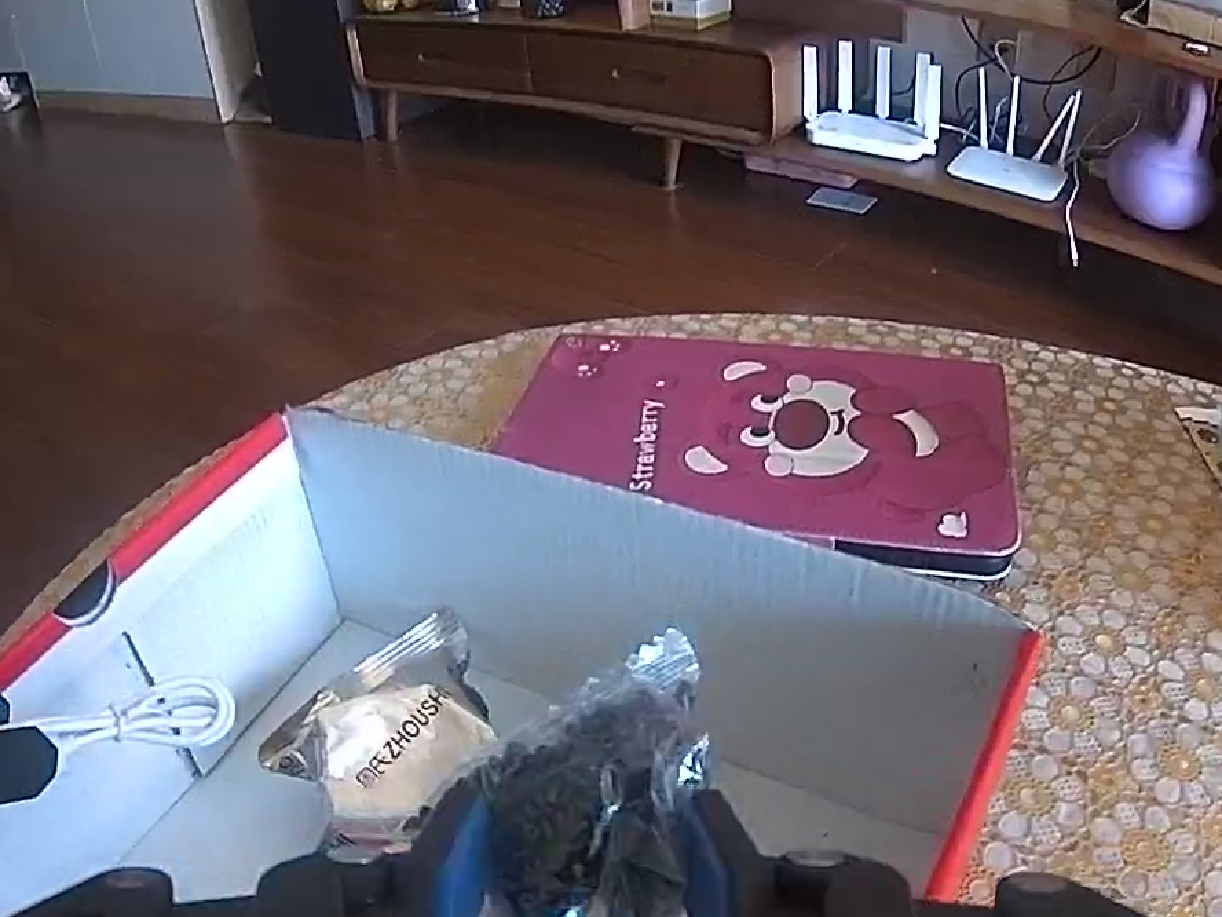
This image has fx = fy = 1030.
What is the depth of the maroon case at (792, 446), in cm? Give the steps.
Real span ≈ 25.2 cm
Endpoints: (513, 412), (1012, 474)
Span in the image = √((1012 − 513)² + (474 − 412)²) = 503 px
Distance from the camera = focal length × real span ÷ span in the image = 1030 × 25.2 ÷ 503 = 51.6 cm
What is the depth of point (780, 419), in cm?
49.8
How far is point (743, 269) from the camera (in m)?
1.731
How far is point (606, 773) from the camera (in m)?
0.139
